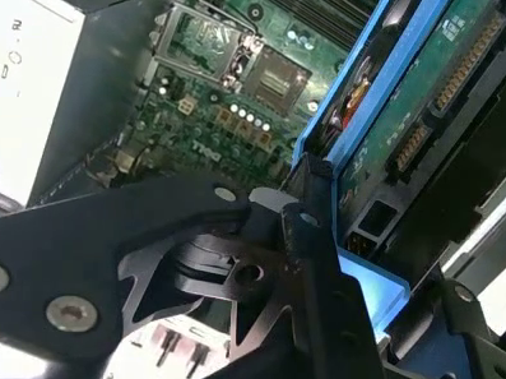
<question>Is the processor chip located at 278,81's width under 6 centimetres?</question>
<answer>Yes.</answer>
